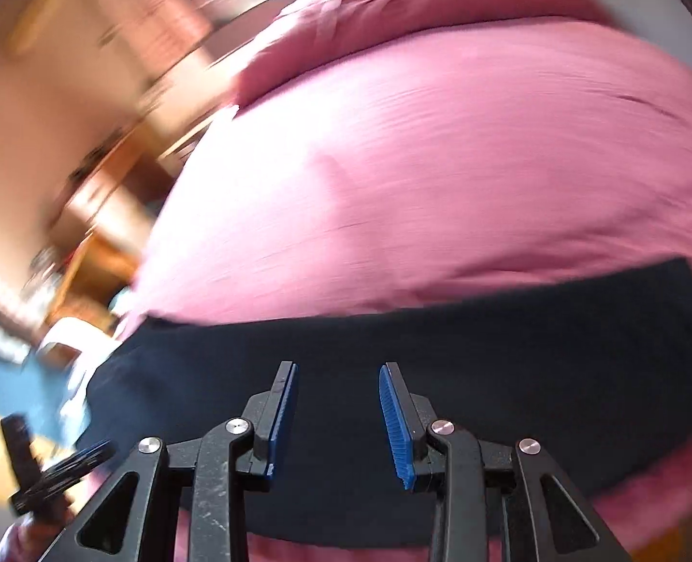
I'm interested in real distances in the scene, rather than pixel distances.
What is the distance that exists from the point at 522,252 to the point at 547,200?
0.213ft

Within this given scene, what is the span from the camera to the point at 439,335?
0.20 m

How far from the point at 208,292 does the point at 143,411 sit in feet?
0.58

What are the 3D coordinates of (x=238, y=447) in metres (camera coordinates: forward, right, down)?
(0.067, -0.028, 0.044)

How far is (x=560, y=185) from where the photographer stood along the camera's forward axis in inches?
8.57

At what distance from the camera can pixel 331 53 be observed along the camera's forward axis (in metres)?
0.76

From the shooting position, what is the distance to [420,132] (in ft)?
1.12

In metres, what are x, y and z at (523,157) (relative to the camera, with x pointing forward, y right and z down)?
(0.252, 0.186, -0.130)

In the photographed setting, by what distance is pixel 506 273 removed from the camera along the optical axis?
207 millimetres

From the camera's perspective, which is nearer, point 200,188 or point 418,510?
point 418,510

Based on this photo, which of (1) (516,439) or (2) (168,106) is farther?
(2) (168,106)

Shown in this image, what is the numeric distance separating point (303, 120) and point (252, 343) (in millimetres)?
459

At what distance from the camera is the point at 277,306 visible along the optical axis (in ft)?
0.93

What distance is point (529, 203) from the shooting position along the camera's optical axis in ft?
0.73

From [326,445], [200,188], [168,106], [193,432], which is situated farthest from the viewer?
[168,106]

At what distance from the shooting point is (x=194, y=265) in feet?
1.30

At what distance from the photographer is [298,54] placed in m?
0.77

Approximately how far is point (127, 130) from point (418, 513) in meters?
2.38

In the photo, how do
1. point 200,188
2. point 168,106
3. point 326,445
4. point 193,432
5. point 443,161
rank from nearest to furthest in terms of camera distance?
point 326,445 < point 193,432 < point 443,161 < point 200,188 < point 168,106

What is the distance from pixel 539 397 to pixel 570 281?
88 mm

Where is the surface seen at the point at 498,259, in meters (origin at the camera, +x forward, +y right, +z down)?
(0.212, 0.120, -0.018)

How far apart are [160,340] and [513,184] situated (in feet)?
1.44

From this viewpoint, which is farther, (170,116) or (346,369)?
(170,116)
